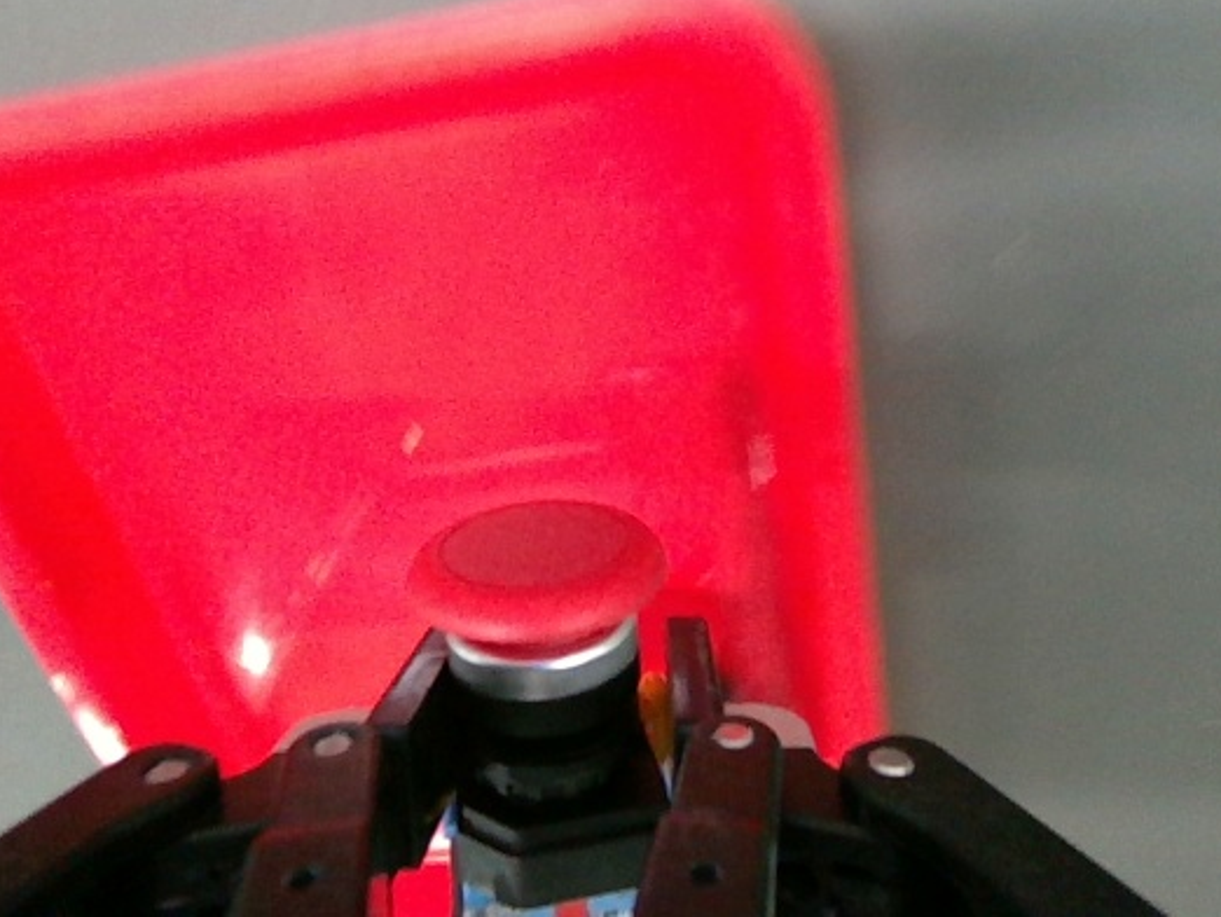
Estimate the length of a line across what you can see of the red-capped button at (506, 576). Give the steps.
True size ≈ 4.0 cm
Opposite edges: (407, 582), (664, 567)
Apparent size = √((664 − 407)² + (582 − 567)²) = 257 px
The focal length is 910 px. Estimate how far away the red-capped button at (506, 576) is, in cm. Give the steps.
Distance from the camera = focal length × true size ÷ apparent size = 910 × 4.0 ÷ 257 = 14.2 cm
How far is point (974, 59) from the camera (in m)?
0.215
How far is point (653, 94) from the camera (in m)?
0.224
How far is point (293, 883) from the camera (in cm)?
8.5
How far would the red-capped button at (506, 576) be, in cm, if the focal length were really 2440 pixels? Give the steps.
Distance from the camera = focal length × true size ÷ apparent size = 2440 × 4.0 ÷ 257 = 38.0 cm
